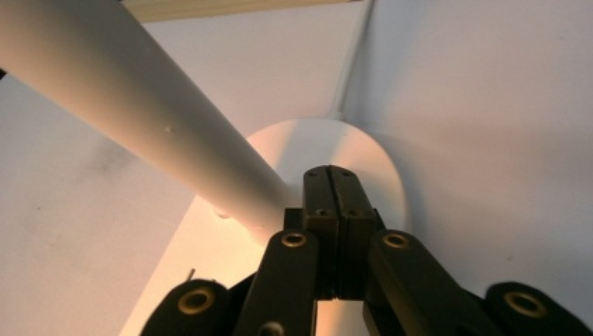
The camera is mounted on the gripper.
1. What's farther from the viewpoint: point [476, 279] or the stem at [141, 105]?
point [476, 279]
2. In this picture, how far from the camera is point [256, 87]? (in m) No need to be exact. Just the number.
0.21
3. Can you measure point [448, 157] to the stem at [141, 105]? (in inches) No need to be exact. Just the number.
5
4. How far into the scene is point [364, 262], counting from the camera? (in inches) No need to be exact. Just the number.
3
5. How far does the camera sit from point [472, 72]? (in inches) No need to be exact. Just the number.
6
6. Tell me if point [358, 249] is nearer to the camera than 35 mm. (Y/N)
N
